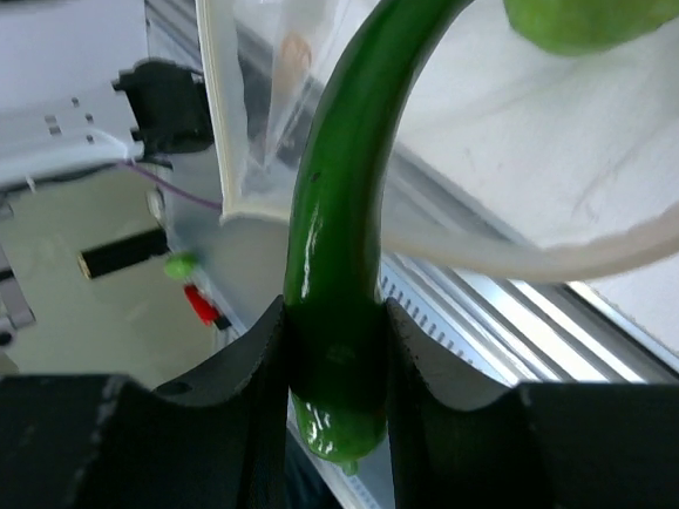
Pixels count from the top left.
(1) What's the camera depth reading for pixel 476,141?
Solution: Approximately 32.9 centimeters.
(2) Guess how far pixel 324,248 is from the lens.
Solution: 12.4 centimeters from the camera.
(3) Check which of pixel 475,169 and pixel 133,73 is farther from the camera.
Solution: Pixel 133,73 is further.
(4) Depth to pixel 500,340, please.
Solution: 37.9 centimeters from the camera.
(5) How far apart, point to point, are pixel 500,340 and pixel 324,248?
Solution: 29.9 centimeters
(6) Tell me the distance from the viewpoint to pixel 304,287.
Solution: Looks like 12.5 centimeters.
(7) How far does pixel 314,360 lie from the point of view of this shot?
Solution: It's roughly 12.6 centimeters from the lens.
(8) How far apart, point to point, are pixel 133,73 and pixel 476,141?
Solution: Best guess: 32.7 centimeters.
